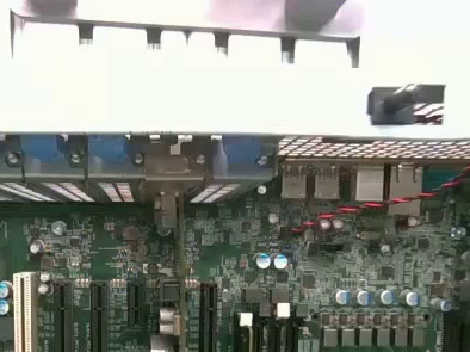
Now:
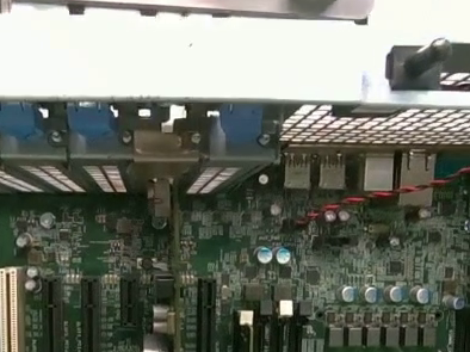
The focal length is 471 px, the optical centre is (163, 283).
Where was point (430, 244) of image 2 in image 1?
[419, 250]
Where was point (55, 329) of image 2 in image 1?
[66, 330]
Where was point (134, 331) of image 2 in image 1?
[140, 331]
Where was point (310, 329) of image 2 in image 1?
[306, 331]
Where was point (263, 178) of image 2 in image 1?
[261, 189]
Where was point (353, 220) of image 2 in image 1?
[347, 227]
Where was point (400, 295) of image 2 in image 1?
[390, 298]
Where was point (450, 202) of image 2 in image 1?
[437, 210]
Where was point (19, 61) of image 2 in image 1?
[51, 101]
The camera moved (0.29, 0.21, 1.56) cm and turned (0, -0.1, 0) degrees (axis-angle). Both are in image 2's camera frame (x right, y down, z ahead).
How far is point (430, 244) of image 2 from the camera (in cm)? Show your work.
Same point in image 1: (419, 250)
Lens distortion: small
Without the rotation = (419, 250) rotated by (0, 0.1, 0) degrees = (420, 250)
Disparity in x = 420 − 430 = -10 px
Pixels from centre = 420 − 163 = 257 px
Depth = (focal length × move right − pixels from centre × move ahead) / disparity = (471 × 0.29 − 257 × 1.56) / (-10) = (136.59 − 400.92) / (-10) = -264.33 / (-10) = 26.4 cm
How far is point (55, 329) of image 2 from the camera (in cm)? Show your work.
Same point in image 1: (66, 330)
Lens distortion: small
Without the rotation = (66, 330) rotated by (0, 0.1, 0) degrees = (67, 330)
Disparity in x = 67 − 55 = 12 px
Pixels from centre = 67 − 163 = -96 px
Depth = (focal length × move right − pixels from centre × move ahead) / disparity = (471 × 0.29 − (-96) × 1.56) / 12 = (136.59 − (-149.76)) / 12 = 286.35 / 12 = 23.9 cm
